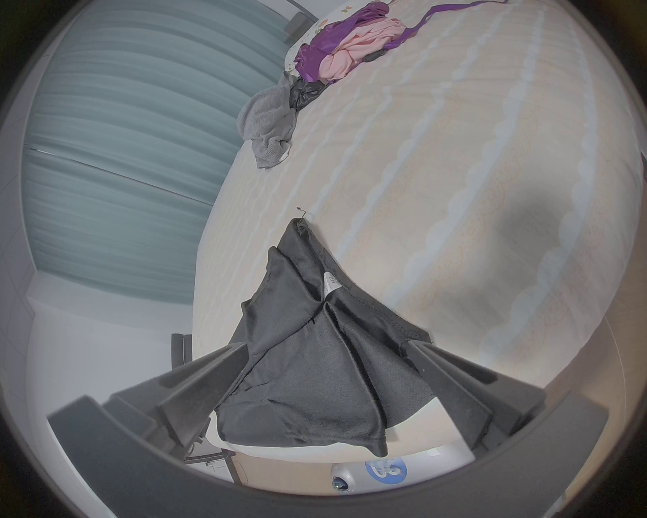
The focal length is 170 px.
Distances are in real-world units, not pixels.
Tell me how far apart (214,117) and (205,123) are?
3.38 inches

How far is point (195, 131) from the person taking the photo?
96.9 centimetres

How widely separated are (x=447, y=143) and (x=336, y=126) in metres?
0.182

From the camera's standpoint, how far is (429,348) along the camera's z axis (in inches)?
2.88

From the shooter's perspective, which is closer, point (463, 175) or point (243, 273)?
point (463, 175)

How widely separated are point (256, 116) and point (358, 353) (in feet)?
1.631

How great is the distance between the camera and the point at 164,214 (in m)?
1.251

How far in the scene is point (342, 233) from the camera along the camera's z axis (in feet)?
0.607

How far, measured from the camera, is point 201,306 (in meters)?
0.693

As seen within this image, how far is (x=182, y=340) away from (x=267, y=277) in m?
2.546

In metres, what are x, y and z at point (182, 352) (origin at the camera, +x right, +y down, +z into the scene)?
(-1.772, 1.176, 1.671)

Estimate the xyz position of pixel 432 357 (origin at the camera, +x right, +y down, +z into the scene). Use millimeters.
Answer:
(50, 45, 66)

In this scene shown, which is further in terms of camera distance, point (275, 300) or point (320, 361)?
point (275, 300)

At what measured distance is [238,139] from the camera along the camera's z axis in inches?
46.13

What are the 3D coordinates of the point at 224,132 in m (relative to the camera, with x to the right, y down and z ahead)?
(-0.784, -1.010, 1.085)

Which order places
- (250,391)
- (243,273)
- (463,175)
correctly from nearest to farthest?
(463,175) < (250,391) < (243,273)

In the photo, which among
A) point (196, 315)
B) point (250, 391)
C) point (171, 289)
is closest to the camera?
point (250, 391)

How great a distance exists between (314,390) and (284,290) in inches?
4.75

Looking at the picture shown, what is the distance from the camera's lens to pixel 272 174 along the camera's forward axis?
37.1 cm

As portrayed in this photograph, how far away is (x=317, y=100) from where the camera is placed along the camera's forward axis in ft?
1.038

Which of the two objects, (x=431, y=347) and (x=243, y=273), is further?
(x=243, y=273)

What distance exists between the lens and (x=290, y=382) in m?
0.179

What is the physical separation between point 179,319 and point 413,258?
282.5 centimetres
